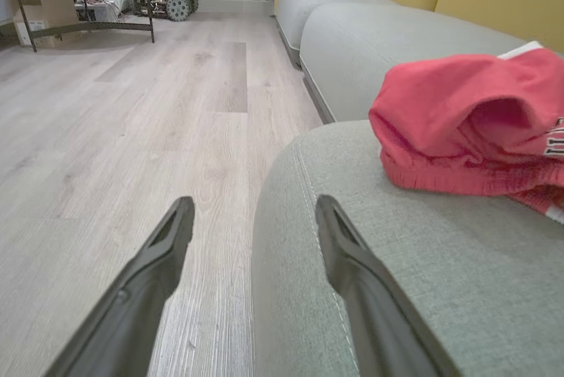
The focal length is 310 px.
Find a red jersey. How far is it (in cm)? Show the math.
Location: (473, 120)
Endpoints: (501, 195), (536, 48)
Span in the image = sqrt((536 - 501)^2 + (195 - 48)^2) = 151 px
Physical span: about 10.8 cm
Distance from the camera = focal length * physical span / span in the image = 310 * 10.8 / 151 = 22.2 cm
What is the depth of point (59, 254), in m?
0.633
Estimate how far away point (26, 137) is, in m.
1.022
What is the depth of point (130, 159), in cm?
93.2
